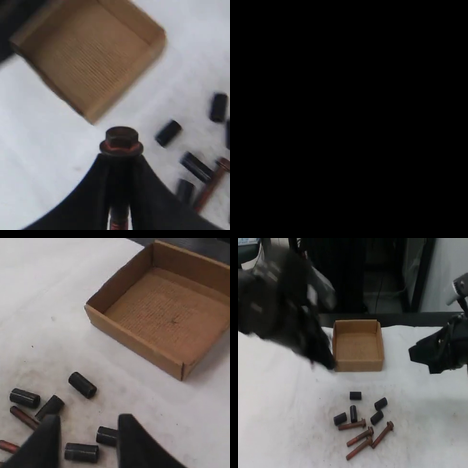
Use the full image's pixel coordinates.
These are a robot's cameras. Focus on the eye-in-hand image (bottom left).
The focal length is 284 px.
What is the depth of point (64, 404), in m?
0.34
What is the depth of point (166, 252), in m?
0.41
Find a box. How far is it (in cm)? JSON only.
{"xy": [177, 310], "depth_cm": 38.6}
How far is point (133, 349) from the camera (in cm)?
35.8
